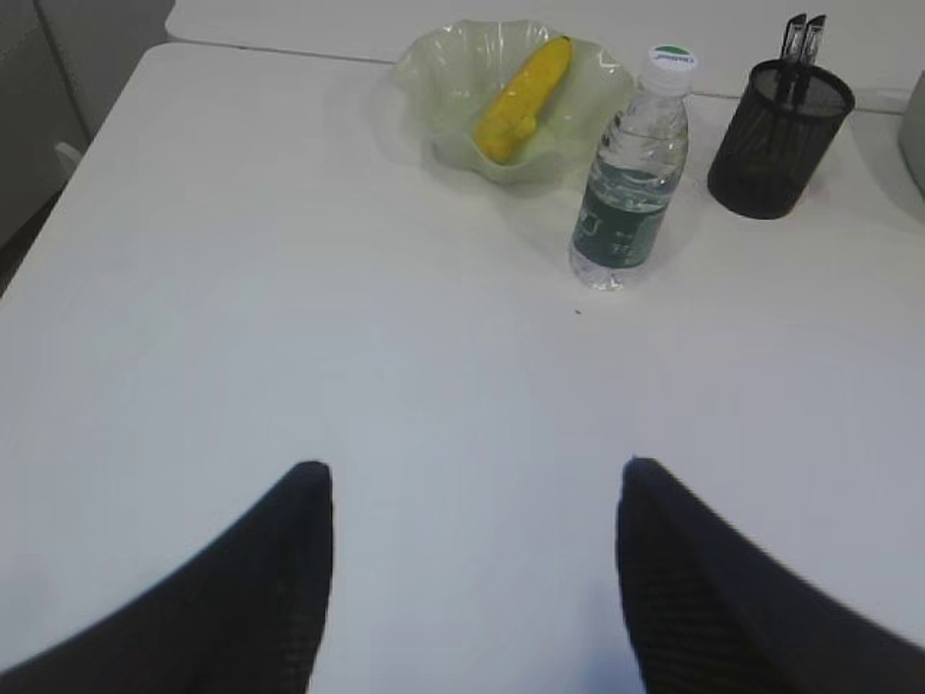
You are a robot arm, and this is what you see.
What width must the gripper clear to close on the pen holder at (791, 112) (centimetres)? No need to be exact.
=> 8 centimetres
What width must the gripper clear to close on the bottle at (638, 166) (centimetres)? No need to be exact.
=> 5 centimetres
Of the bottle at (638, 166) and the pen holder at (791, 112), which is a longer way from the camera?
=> The pen holder
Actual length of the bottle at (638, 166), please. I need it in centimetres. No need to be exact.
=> 18 centimetres
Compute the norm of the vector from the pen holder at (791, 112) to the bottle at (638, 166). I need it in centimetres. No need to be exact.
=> 17 centimetres
